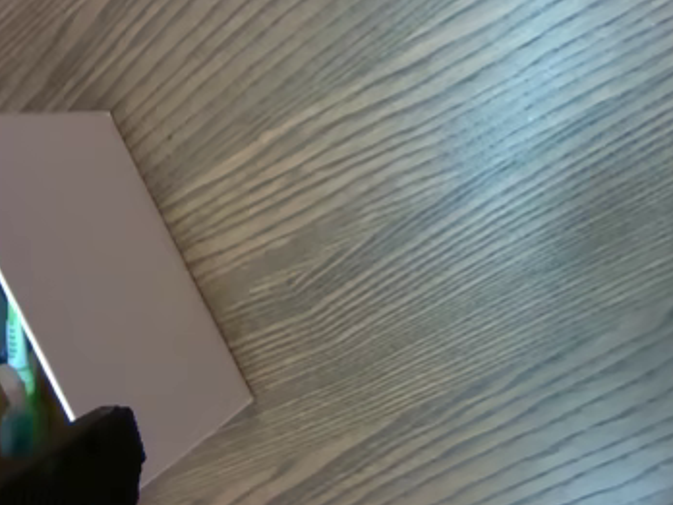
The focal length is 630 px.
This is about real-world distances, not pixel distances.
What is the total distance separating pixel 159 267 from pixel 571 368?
0.723ft

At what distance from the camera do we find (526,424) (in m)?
0.303

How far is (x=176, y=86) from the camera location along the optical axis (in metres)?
0.350

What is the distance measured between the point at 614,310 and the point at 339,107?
0.536 feet

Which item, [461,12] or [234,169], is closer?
[461,12]

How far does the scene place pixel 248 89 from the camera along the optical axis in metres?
0.331

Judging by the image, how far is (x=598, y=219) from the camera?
26.7 centimetres

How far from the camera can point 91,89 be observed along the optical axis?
37.7 centimetres

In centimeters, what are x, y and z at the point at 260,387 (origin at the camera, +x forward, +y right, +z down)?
(36.9, -4.1, 7.6)

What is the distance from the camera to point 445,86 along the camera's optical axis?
0.285m

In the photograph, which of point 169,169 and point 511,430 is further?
point 169,169

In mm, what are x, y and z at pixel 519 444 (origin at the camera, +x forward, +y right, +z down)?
(307, 91, 95)

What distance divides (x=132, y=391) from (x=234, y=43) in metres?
0.177

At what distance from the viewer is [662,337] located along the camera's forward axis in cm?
26.6

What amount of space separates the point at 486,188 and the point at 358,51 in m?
0.091

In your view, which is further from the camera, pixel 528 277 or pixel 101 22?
pixel 101 22

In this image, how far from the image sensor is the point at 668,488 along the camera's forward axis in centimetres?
27.9
